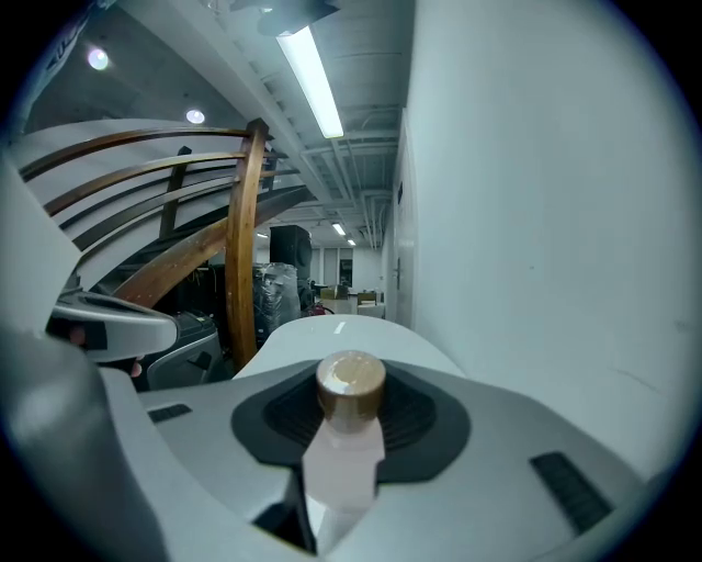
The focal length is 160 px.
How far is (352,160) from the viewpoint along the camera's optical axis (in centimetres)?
157.4

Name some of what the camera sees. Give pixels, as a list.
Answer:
- small container (349, 462)
- round brown cap (352, 384)
- long light strip (312, 82)

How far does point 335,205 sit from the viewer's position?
280.9cm

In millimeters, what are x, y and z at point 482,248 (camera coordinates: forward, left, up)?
(290, -270, 70)

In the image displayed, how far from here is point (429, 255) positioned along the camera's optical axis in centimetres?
64.2

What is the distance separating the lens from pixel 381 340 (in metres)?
0.533

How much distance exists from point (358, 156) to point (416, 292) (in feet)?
5.392

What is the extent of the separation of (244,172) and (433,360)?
1.491 metres

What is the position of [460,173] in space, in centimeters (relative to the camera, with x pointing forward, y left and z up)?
(34.1, -28.0, 27.9)

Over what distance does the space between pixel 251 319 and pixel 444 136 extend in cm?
144.2

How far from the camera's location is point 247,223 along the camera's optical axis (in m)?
1.018

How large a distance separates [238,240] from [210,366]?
0.779 meters

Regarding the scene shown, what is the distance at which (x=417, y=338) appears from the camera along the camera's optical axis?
0.537 meters

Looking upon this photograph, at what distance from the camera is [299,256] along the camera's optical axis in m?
2.308

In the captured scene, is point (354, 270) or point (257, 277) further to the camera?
point (354, 270)

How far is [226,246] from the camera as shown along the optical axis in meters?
0.990

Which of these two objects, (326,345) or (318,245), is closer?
(326,345)

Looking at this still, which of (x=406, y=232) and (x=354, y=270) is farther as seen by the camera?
(x=354, y=270)
